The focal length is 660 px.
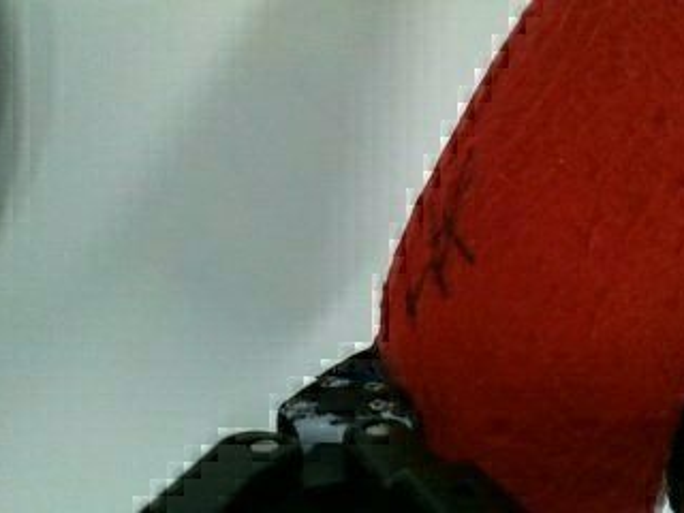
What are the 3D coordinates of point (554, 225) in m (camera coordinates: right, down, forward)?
(0.038, -0.006, 0.117)

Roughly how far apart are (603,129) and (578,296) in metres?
0.03

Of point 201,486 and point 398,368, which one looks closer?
point 201,486

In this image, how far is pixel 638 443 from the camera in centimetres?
12.1

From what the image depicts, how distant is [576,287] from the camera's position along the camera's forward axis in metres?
0.12

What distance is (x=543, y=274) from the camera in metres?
0.12

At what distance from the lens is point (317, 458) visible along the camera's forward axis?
0.359ft

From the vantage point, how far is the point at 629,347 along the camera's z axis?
0.12 m

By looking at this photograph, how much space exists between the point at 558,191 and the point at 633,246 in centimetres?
1.6

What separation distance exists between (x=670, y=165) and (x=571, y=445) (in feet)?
0.17

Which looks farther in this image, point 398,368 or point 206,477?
point 398,368

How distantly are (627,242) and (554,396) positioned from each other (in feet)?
0.10

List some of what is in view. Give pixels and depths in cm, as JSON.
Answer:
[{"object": "red ketchup", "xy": [603, 246], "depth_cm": 11.5}]

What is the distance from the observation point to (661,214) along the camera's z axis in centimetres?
11.3

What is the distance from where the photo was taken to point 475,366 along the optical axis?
12.3 cm

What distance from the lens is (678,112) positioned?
0.11 metres

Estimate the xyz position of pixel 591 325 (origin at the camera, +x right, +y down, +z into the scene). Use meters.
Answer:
(0.044, 0.012, 0.115)
